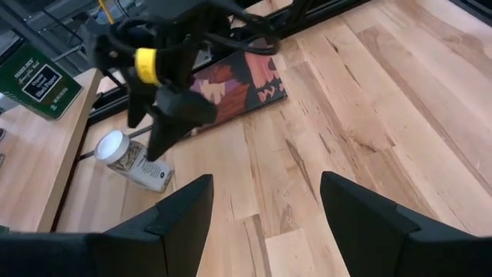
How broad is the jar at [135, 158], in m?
0.049 metres
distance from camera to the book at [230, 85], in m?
0.442 metres
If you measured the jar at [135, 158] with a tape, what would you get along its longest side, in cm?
10.9 centimetres
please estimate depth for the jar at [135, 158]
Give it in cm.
32.6 centimetres
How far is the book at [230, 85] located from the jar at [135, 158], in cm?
20.5 centimetres
